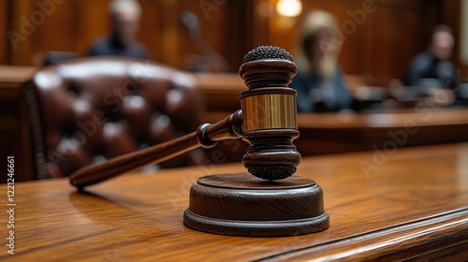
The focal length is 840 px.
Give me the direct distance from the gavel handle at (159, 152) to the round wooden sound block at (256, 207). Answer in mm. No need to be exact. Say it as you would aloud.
One hundred thirty-six millimetres
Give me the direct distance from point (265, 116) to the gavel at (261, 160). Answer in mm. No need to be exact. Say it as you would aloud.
Thirty-three millimetres
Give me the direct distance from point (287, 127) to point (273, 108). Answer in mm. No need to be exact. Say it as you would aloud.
Nineteen millimetres
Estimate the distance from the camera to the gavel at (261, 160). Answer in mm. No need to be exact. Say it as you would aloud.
Six hundred thirty millimetres
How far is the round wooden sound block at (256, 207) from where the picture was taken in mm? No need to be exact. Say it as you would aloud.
Six hundred three millimetres
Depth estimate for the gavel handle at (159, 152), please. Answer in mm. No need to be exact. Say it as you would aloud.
Seven hundred eight millimetres
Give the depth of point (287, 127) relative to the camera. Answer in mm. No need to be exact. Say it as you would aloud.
Six hundred thirty-three millimetres
